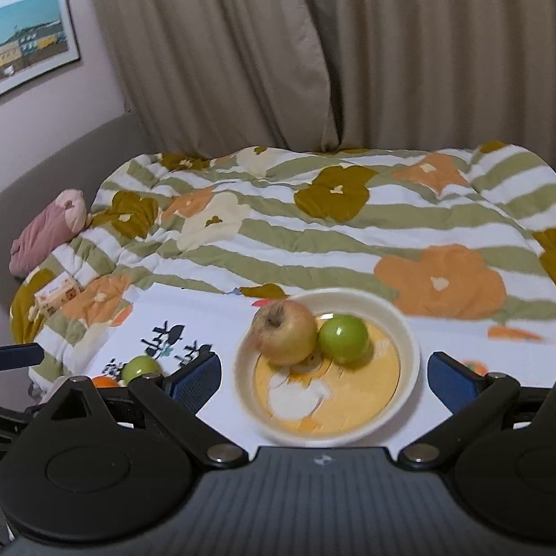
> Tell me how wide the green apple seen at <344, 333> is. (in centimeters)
5.3 cm
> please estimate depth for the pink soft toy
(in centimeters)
92.5 cm
